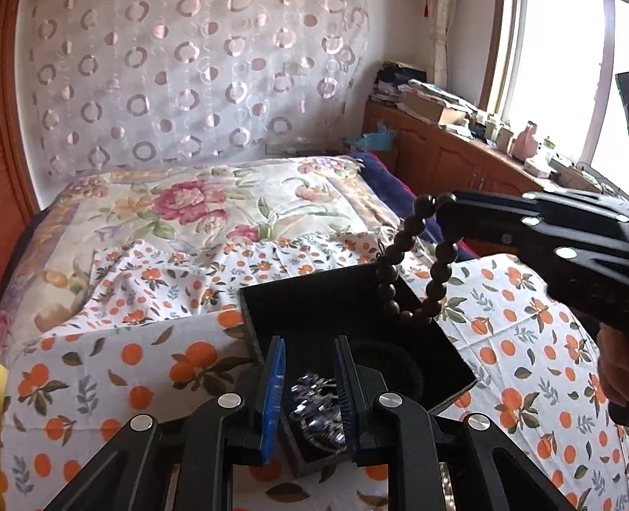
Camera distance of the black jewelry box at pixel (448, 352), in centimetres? The camera is 18.1 cm from the black jewelry box at pixel (448, 352).
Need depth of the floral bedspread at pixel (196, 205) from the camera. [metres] 0.912 m from the camera.
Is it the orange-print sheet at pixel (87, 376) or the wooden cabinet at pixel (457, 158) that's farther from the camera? The wooden cabinet, by depth.
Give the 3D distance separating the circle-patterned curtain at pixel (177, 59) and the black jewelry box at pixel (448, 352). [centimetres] About 192.7 cm apart.
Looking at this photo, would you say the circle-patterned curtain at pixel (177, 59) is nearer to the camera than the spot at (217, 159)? yes
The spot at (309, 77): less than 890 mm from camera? no
